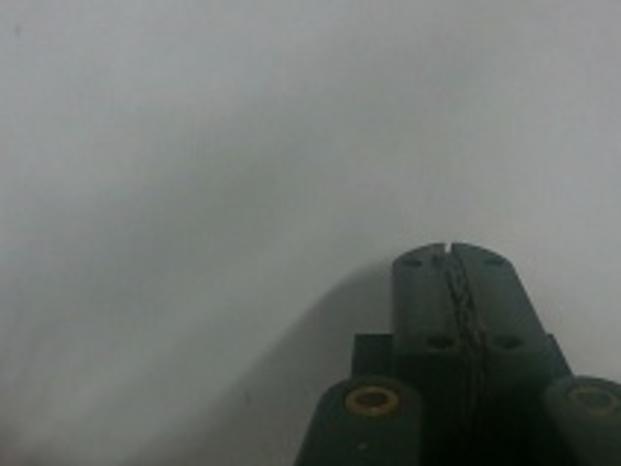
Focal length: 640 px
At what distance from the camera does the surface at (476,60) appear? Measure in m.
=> 0.127 m.
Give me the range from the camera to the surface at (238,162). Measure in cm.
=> 12.2 cm.
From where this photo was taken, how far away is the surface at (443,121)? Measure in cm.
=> 12.3 cm.
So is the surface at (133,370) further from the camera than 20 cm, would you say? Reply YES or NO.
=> NO.
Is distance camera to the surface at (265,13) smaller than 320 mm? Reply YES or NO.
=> YES.
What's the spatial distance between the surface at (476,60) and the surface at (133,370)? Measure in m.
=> 0.087 m.
